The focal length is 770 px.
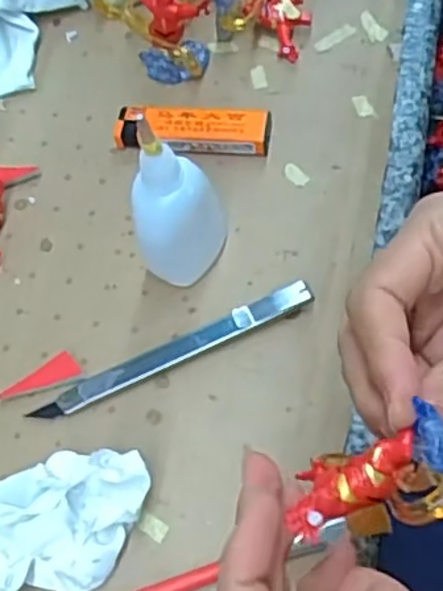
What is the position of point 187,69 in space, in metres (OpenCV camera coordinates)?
(-0.019, -0.124, 0.426)

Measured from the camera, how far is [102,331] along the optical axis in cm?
36.7

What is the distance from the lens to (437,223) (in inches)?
9.73

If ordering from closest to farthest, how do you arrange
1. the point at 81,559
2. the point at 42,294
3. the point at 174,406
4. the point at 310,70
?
the point at 81,559, the point at 174,406, the point at 42,294, the point at 310,70

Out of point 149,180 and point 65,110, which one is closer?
point 149,180

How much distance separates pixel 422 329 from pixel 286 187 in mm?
143

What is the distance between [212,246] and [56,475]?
12.6cm

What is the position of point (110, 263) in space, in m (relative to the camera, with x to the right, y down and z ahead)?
(-0.056, -0.016, 0.385)

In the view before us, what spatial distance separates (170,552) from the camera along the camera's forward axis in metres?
0.318

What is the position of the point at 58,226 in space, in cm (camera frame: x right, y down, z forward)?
(-8.4, -3.6, 39.8)

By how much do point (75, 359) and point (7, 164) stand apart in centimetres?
12.8

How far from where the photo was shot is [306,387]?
1.136ft

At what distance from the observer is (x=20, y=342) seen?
0.370m

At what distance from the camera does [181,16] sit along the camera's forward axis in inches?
16.06

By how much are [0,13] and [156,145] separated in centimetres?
20.4

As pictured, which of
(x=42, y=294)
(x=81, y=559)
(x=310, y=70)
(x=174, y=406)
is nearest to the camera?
(x=81, y=559)

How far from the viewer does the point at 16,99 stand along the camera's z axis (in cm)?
44.0

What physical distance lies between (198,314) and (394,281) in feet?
0.462

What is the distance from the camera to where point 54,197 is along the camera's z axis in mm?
407

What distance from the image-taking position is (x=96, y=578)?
1.008ft

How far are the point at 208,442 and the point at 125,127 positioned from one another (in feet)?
0.574

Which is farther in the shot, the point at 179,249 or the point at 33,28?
the point at 33,28

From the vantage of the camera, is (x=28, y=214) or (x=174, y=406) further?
(x=28, y=214)
